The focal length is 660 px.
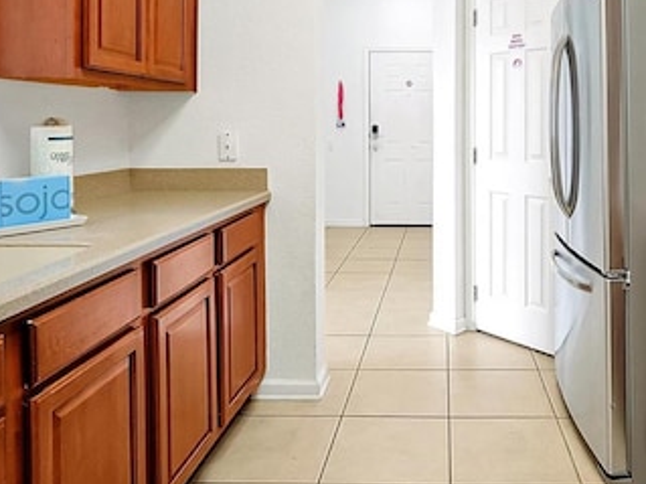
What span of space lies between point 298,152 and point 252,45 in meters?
0.51

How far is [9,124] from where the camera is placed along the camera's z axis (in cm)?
231

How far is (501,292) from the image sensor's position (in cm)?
367

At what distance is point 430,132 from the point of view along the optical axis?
764 centimetres

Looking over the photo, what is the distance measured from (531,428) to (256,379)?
1.13m

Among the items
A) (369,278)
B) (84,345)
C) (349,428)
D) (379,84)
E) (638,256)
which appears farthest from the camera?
(379,84)

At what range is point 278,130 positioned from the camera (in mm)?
2952

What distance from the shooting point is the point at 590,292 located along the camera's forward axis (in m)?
2.21

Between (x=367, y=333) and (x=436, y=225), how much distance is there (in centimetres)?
76

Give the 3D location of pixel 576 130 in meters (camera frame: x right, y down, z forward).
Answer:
(0.91, -0.40, 2.24)

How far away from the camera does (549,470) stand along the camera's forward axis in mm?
2272

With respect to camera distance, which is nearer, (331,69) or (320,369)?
(320,369)

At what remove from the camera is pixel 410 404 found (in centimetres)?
290

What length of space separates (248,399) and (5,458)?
1706 millimetres

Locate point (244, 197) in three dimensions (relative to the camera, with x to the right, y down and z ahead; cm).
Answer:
(-30, -18, 276)

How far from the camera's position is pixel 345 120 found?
7.76 meters

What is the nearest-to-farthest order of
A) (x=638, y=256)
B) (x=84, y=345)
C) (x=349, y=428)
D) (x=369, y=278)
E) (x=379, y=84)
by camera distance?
(x=84, y=345) → (x=638, y=256) → (x=349, y=428) → (x=369, y=278) → (x=379, y=84)

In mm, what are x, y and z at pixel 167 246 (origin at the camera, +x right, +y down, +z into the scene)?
(-420, 5, 1968)

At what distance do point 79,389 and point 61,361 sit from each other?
0.37 ft

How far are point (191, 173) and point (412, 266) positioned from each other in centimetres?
297

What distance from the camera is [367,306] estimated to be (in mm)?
4458

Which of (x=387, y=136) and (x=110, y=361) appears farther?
(x=387, y=136)

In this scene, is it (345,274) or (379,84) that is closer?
(345,274)
